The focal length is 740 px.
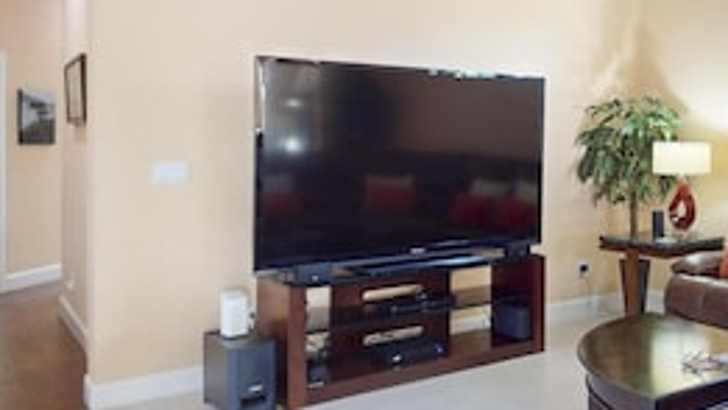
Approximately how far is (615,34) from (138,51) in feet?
10.5

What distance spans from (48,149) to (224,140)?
3.71 m

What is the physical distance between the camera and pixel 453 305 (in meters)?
4.19

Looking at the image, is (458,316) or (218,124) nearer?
(218,124)

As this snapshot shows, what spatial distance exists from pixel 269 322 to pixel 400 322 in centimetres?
65

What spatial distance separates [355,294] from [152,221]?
3.47 ft

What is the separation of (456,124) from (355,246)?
2.85 feet

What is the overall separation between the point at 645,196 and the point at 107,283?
327 cm

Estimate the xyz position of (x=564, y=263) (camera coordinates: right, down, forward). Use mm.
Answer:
(1453, 423, 5203)

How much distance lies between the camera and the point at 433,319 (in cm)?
423

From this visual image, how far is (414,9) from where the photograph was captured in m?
4.53

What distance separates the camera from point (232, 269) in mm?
4271

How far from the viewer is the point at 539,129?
4.34m

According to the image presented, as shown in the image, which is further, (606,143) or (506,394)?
(606,143)

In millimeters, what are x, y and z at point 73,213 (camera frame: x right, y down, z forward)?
(-1747, 21, 5365)

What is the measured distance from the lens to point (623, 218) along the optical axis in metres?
5.40

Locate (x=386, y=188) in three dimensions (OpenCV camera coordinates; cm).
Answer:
(15, -10, 403)

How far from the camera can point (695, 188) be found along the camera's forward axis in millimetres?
4938

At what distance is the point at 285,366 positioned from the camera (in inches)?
150

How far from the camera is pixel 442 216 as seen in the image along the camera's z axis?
166 inches

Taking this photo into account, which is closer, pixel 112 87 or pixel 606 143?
pixel 112 87
